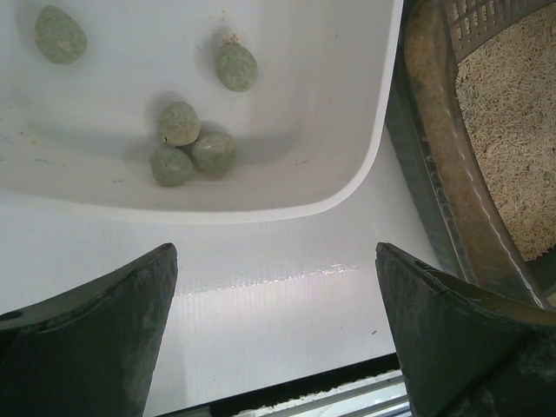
- the spot at x=133, y=197 depth from viewpoint: 0.224 metres
- depth reading for the spot at x=58, y=403: 0.072 metres
- distance camera to the spot at x=383, y=246: 0.142 metres
- less depth (the spot at x=383, y=334 vs the spot at x=179, y=14): the spot at x=179, y=14
- viewer distance to the spot at x=487, y=170: 0.371 metres
- camera range to the spot at x=36, y=106: 0.232 metres
- measured distance the spot at x=58, y=403 to the spot at x=133, y=197: 0.168 metres
